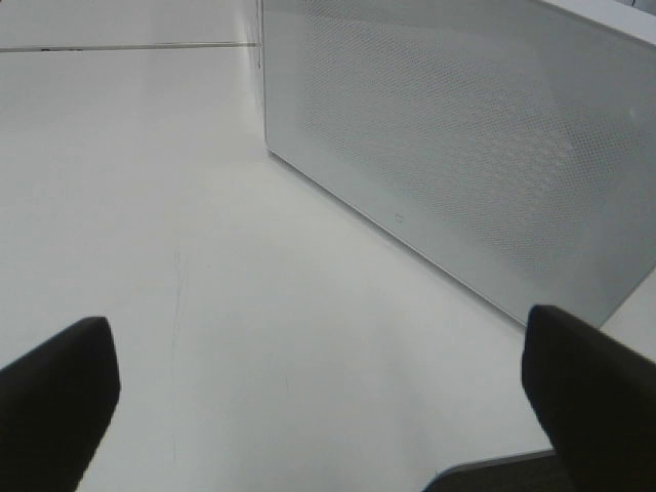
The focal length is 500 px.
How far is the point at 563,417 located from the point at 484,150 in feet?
0.821

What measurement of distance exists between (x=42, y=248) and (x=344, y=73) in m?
0.295

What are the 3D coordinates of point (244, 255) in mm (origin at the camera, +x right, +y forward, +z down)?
(-71, 440, 28)

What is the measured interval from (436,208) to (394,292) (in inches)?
3.08

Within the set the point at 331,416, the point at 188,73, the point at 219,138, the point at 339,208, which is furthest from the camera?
the point at 188,73

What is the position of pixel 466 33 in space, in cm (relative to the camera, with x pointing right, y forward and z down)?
(8.3, 30.1, -11.2)

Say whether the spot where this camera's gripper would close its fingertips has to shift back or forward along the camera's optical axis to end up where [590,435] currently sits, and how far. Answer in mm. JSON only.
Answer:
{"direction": "back", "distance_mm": 24}

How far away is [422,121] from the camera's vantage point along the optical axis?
0.360 m

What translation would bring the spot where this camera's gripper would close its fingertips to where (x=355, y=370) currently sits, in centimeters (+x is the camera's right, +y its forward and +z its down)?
(2.1, 25.3, 7.7)

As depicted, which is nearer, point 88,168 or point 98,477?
point 98,477

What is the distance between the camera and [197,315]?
0.400 meters

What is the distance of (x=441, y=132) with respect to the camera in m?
0.353

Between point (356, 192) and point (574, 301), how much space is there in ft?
0.671

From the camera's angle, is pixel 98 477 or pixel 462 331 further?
pixel 462 331

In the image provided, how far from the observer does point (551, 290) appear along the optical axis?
357mm

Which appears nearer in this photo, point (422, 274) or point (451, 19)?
point (451, 19)

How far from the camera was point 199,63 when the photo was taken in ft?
2.081

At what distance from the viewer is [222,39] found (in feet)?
2.206

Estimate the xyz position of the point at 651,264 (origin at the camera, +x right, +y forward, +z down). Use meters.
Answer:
(0.184, 0.288, 0.023)

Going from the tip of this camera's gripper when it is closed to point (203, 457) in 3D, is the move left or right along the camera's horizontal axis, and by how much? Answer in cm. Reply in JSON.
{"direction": "left", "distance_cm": 7.9}

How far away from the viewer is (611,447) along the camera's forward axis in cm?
9.1

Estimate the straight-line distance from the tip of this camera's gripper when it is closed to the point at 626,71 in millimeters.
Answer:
220

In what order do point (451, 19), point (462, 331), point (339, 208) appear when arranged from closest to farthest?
point (451, 19)
point (462, 331)
point (339, 208)

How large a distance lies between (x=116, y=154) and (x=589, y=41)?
43.6 cm

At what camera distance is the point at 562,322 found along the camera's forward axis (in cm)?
10.8

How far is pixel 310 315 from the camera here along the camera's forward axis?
0.403 m

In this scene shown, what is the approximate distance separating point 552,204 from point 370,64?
0.523 feet
